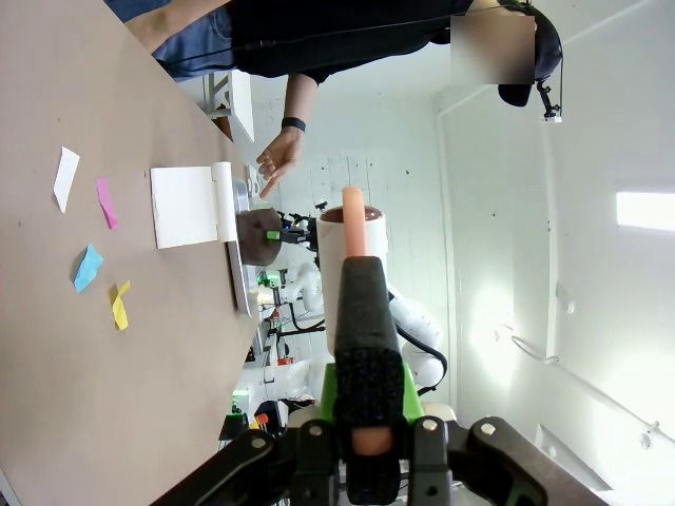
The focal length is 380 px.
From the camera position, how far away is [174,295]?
493 mm

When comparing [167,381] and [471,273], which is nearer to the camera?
[167,381]

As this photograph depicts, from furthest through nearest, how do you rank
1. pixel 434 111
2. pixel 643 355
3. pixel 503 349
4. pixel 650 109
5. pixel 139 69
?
pixel 434 111, pixel 503 349, pixel 643 355, pixel 650 109, pixel 139 69

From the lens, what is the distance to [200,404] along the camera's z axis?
1.724ft

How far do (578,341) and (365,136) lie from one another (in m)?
2.88

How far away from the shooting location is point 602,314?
1850 millimetres

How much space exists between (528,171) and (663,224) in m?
1.22

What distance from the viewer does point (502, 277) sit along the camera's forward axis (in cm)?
300.8

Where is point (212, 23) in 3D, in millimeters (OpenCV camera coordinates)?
(-243, -458, 619)

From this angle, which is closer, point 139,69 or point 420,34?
point 139,69

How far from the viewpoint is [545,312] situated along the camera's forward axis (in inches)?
94.96

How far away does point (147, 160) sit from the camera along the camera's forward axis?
0.43 meters

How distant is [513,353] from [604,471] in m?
1.33

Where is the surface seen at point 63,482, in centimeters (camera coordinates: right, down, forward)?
(-18.6, 15.2, 17.9)

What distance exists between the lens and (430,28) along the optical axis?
693 mm

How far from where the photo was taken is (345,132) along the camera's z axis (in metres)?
3.91

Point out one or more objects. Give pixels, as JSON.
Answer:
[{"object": "roller", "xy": [353, 242]}]

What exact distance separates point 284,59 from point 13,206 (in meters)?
0.66
